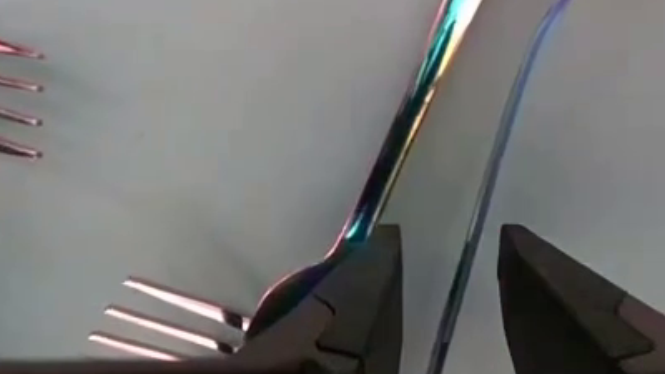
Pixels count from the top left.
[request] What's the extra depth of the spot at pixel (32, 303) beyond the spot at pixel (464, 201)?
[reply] The additional distance from the camera to the spot at pixel (32, 303), beyond the spot at pixel (464, 201), is 2.4 cm.
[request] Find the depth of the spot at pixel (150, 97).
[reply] From where the picture was taken, the spot at pixel (150, 97) is about 12.6 cm away.
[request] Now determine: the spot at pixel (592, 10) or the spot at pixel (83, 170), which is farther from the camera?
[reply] Comparing the spot at pixel (592, 10) with the spot at pixel (83, 170), the object at greater depth is the spot at pixel (83, 170).
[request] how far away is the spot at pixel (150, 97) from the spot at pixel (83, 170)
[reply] Measured point to point, the spot at pixel (83, 170) and the spot at pixel (150, 97) are 2.4 cm apart.
